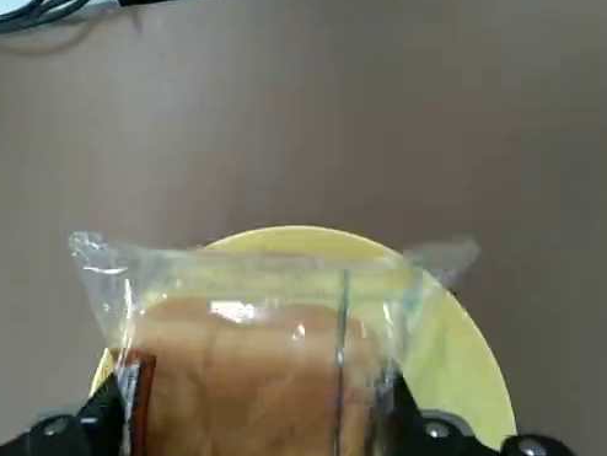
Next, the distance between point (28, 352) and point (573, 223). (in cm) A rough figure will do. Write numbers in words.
Twenty-eight centimetres.

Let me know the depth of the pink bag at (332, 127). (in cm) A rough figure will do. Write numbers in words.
No pink bag visible.

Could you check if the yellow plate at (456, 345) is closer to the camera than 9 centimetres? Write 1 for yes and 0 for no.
0

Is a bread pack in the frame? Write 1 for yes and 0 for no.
1

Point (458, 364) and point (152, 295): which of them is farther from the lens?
Point (458, 364).

